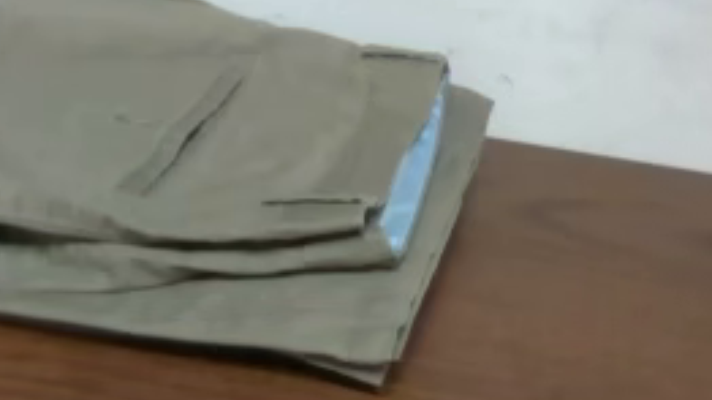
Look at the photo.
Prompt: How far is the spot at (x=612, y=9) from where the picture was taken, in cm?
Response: 56.1

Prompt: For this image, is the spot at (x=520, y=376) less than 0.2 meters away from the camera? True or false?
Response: False.

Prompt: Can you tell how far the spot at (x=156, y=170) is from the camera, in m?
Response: 0.433

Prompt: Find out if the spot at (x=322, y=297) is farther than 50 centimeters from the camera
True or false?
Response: False.

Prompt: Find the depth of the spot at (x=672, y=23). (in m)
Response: 0.559

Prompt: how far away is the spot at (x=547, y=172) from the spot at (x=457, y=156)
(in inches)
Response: 4.3

